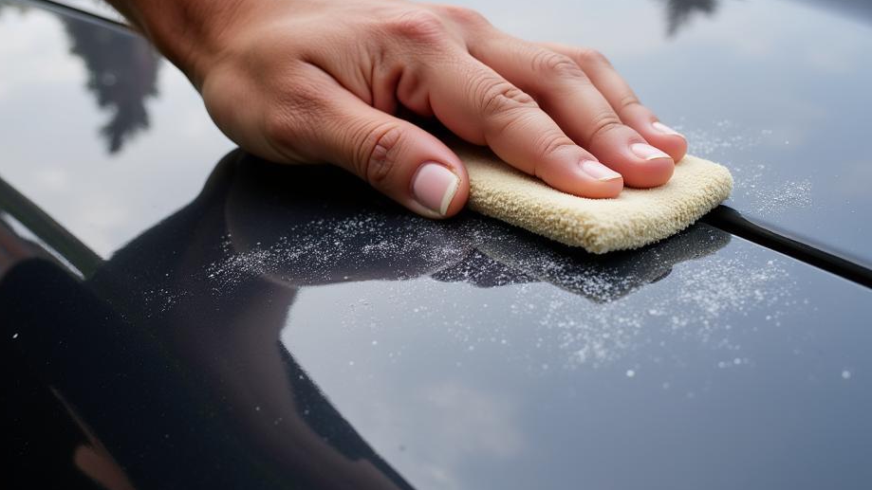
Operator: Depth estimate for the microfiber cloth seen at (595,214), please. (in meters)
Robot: 0.555 meters
